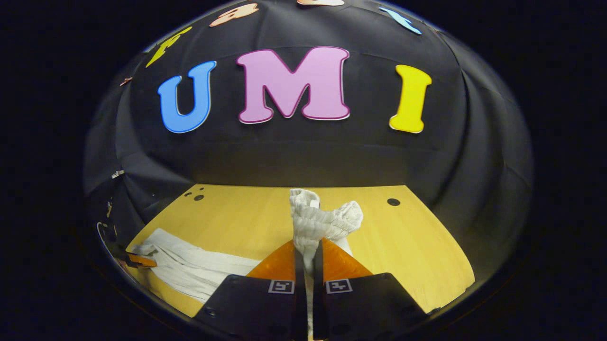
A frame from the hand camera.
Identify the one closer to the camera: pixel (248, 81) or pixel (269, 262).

pixel (269, 262)

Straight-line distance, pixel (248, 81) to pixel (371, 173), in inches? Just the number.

24.4

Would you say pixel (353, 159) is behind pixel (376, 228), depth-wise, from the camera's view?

yes

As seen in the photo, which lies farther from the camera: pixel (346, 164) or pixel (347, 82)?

pixel (346, 164)

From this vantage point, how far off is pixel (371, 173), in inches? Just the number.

23.8

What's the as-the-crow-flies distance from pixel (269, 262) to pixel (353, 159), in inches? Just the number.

21.2

